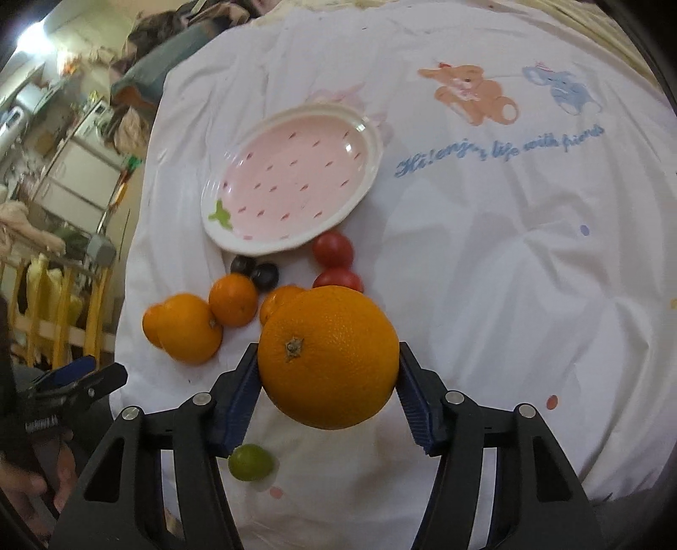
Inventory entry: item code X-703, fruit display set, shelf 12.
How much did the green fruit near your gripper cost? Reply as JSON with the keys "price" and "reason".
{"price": null, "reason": "The photo can't show what the fruit cost."}
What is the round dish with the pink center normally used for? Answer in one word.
Serving
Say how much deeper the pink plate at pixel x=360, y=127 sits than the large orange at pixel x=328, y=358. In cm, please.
14.4cm.
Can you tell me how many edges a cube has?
A cube has twelve edges.
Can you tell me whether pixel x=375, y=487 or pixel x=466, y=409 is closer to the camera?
Pixel x=466, y=409.
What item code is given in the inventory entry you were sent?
Item code X-703
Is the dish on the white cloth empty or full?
It's empty.
